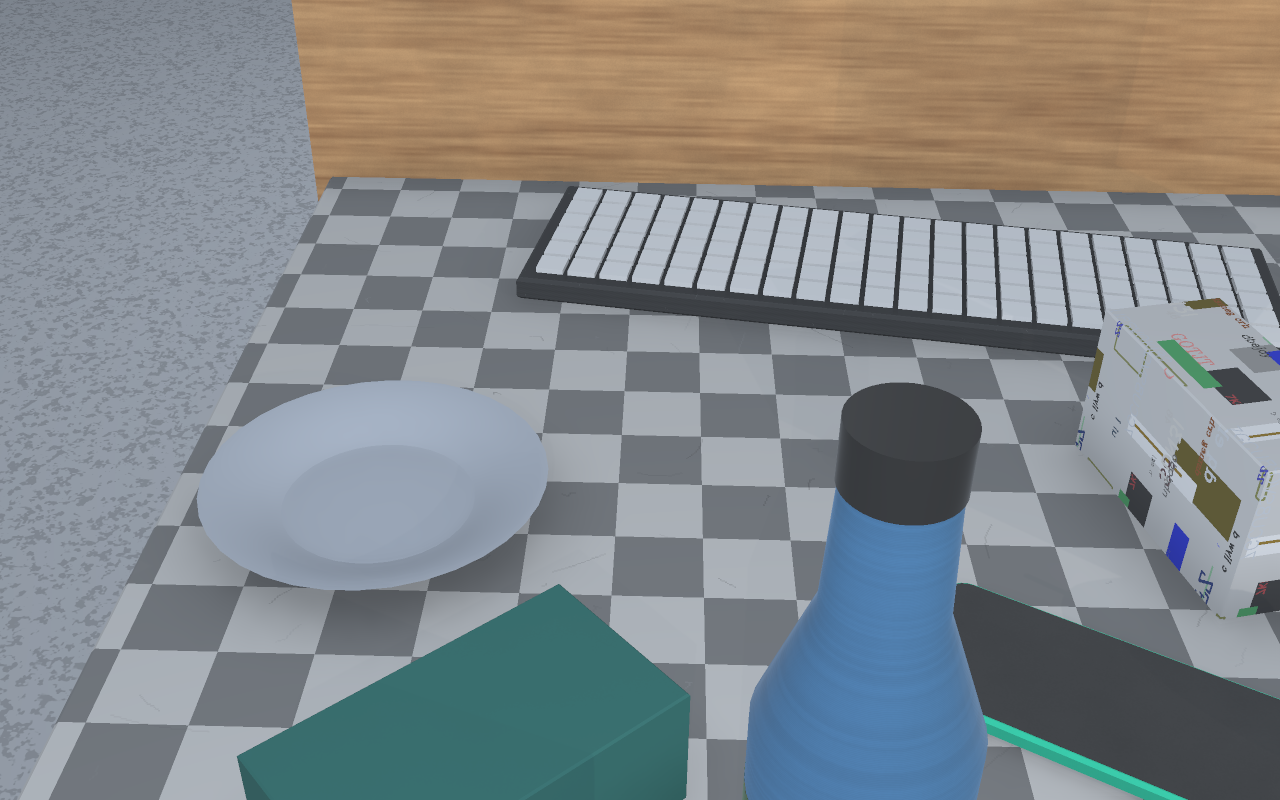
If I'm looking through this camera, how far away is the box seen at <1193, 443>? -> 58.4 cm
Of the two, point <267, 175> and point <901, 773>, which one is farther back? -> point <267, 175>
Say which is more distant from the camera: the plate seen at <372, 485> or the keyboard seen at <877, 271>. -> the keyboard
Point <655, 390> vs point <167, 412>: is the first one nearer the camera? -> yes
